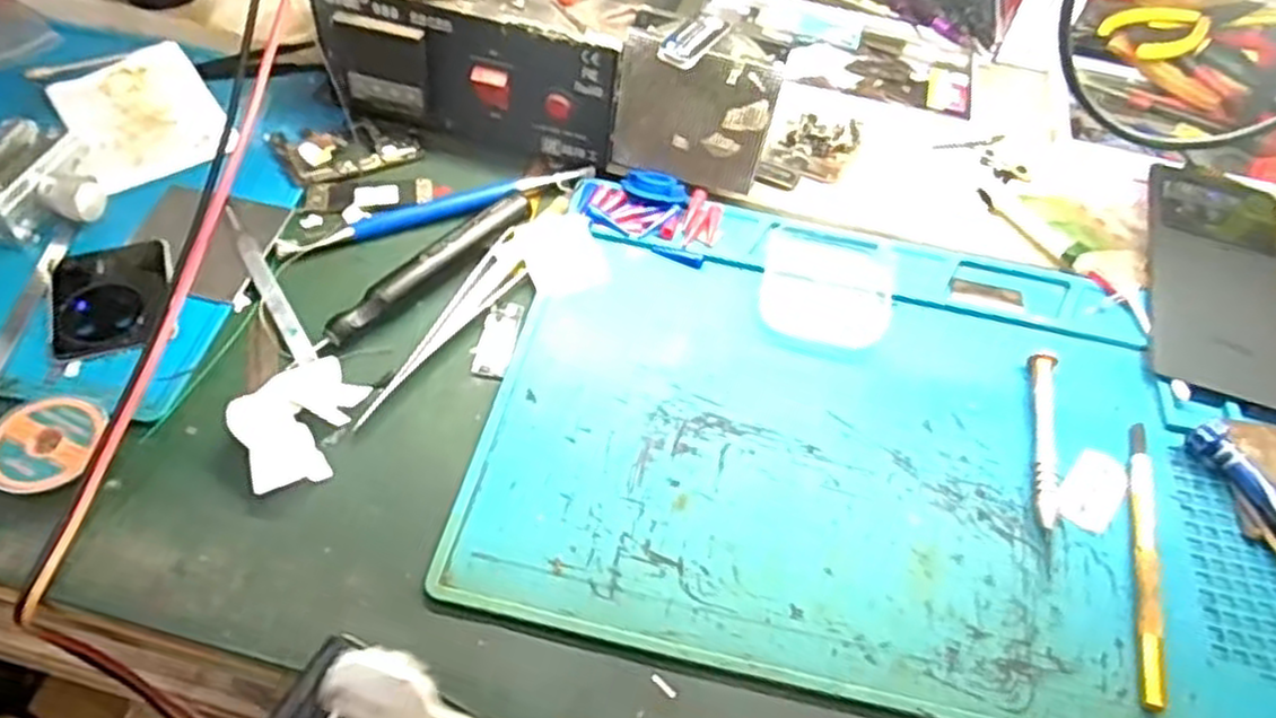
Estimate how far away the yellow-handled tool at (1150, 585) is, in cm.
35.6
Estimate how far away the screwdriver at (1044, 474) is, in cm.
38.1
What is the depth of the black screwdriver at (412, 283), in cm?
41.0
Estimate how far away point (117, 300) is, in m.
0.390
